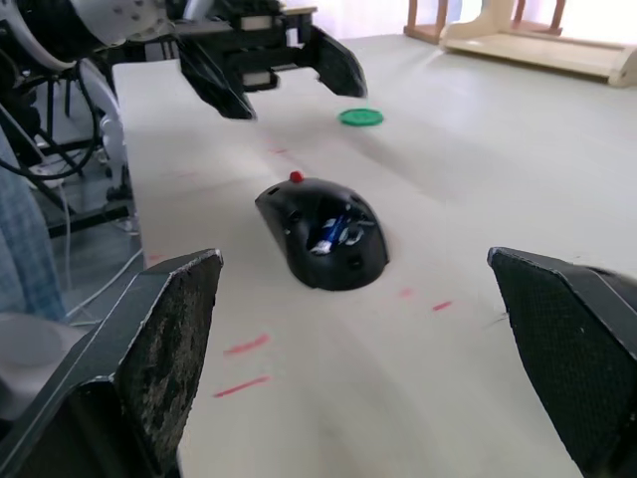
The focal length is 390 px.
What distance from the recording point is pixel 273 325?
0.205m

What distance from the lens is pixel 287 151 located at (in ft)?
1.256

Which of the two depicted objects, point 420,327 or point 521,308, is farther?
point 420,327

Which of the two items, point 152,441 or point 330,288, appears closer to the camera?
point 152,441

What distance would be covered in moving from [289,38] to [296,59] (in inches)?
0.56

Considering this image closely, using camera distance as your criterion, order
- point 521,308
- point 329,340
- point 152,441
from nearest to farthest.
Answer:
point 152,441 < point 521,308 < point 329,340

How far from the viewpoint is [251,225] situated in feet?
0.923

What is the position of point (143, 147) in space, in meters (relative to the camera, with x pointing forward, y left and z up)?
(0.397, 0.181, 0.089)

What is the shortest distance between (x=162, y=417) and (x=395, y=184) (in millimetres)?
284

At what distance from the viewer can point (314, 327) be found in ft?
0.670

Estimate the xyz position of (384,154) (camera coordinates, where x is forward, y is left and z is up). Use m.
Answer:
(0.372, -0.061, 0.076)

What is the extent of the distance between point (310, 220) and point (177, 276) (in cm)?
16.2

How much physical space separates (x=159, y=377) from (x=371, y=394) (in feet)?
0.400

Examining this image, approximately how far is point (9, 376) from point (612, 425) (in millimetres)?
414

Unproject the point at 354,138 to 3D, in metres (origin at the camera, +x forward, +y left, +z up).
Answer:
(0.405, -0.035, 0.099)

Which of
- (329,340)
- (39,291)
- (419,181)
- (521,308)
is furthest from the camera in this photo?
(39,291)

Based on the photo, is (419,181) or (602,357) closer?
(602,357)

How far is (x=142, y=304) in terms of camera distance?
66 millimetres

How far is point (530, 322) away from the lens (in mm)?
83

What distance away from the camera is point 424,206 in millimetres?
296

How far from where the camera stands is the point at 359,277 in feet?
0.725

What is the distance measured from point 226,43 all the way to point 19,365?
324 millimetres

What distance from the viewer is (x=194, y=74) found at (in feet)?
0.801
